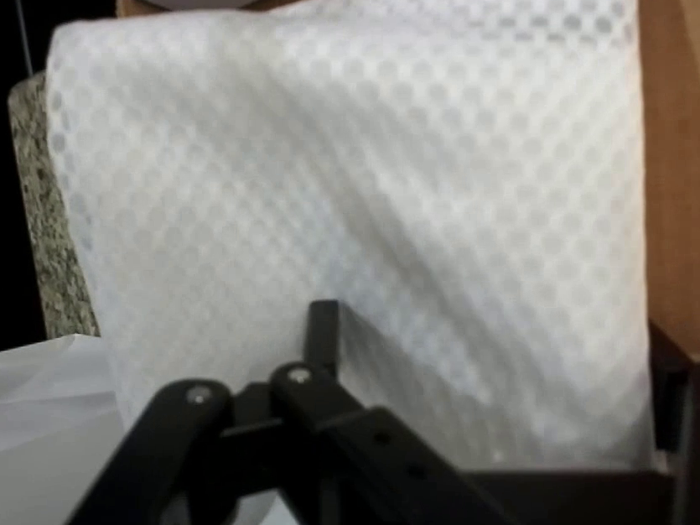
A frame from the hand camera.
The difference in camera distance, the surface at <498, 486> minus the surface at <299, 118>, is -5.0 centimetres.
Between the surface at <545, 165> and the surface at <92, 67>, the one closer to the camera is the surface at <545, 165>.
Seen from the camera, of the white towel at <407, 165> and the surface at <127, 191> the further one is the surface at <127, 191>.
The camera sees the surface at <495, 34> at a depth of 12.6 centimetres.
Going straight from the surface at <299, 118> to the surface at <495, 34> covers 4.6 centimetres.
